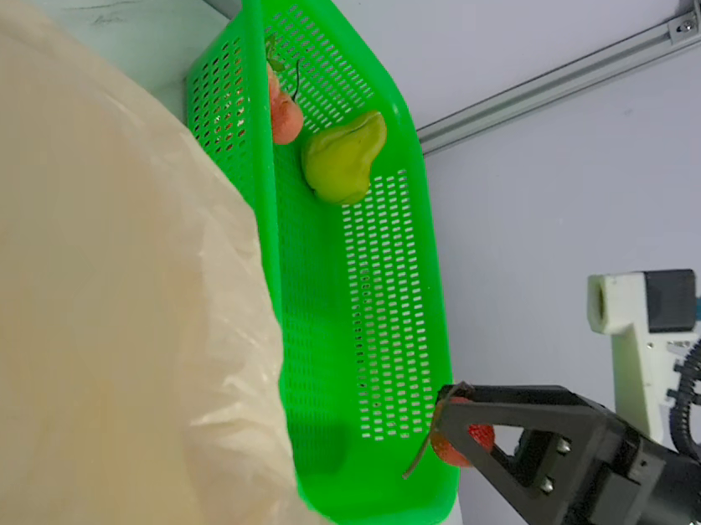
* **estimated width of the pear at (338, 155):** 2.9 in.
